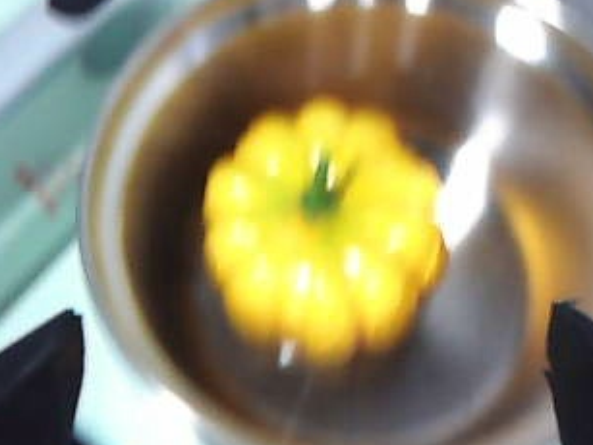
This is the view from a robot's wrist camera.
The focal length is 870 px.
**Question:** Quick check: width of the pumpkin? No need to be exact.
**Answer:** ~8 cm

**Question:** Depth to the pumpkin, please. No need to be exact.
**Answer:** ~26 cm

